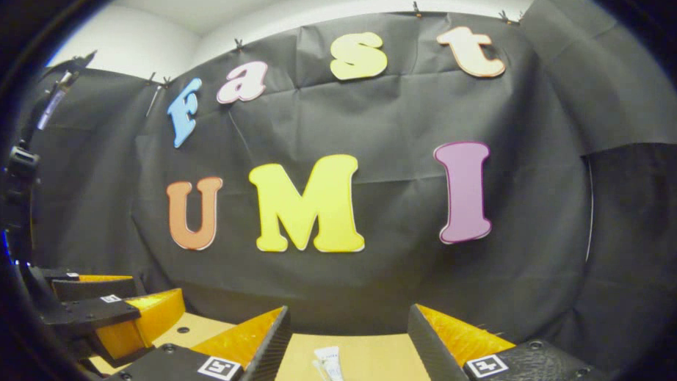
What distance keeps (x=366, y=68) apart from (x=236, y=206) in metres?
0.622

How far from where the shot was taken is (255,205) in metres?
0.658

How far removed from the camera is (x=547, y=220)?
459 mm

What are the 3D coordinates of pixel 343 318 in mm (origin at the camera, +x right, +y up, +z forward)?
(9, -421, 590)

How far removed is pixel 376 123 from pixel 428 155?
16.8 centimetres

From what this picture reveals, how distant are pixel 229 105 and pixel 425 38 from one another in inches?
28.18

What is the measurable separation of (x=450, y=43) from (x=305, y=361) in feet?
3.912

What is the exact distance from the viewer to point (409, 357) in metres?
0.449

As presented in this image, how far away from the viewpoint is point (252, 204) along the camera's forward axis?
661 mm

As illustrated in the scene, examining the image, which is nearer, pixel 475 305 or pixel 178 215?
pixel 475 305

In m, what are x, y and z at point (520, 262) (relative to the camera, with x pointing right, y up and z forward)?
(0.504, -0.217, 0.476)

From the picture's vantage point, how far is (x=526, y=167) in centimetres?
49.1

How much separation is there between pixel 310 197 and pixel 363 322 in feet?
1.455

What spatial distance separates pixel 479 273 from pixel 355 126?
1.854ft

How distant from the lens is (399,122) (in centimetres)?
59.1

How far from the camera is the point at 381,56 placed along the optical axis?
2.045ft

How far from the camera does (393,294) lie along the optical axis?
56.2cm

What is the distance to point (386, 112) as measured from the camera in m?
0.602

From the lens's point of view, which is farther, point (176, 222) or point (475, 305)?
point (176, 222)

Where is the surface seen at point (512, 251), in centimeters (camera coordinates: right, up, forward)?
(47.3, -17.9, 48.6)
